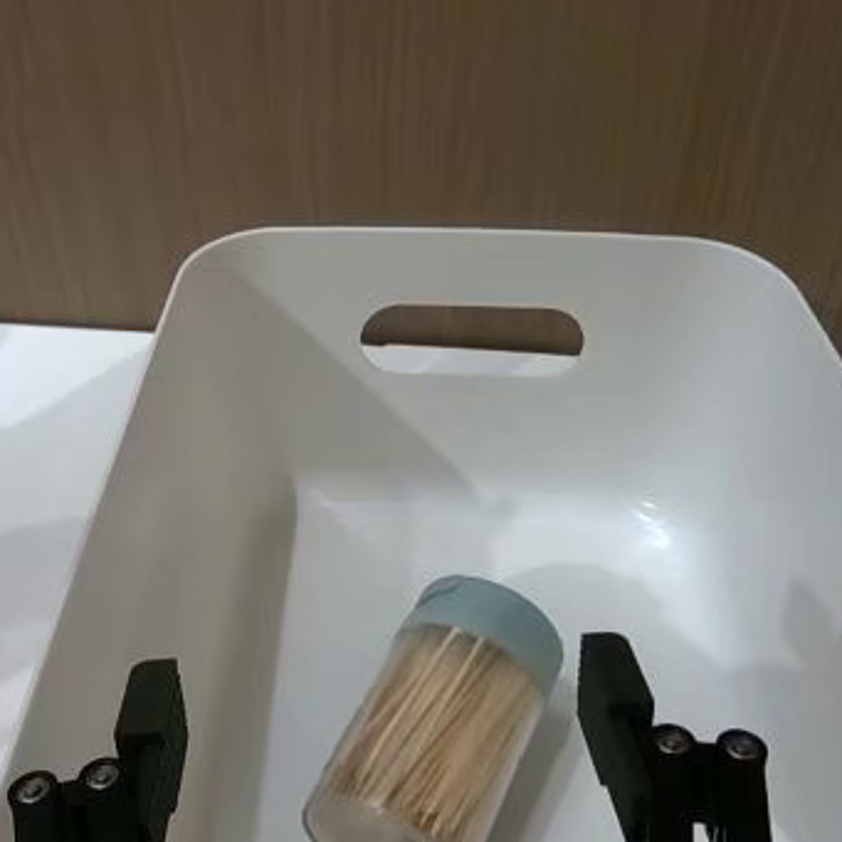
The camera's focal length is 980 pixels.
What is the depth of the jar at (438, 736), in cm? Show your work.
Real span ≈ 4.6 cm
Edges: (363, 699), (514, 774)
Span in the image = √((514 - 363)² + (774 - 699)²) = 169 px
Depth = focal length × real span / span in the image = 980 × 4.6 / 169 = 26.7 cm
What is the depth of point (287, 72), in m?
0.395
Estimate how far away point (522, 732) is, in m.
0.274
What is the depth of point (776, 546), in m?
0.300
